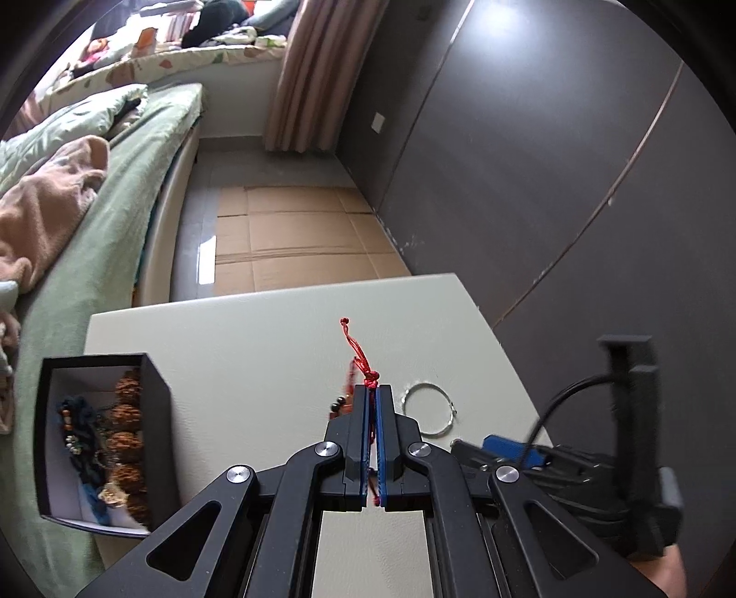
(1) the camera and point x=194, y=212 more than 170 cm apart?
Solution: No
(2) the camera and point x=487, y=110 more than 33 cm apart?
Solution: Yes
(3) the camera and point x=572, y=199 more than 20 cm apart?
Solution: Yes
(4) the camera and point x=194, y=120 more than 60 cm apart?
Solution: Yes
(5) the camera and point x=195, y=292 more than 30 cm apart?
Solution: Yes
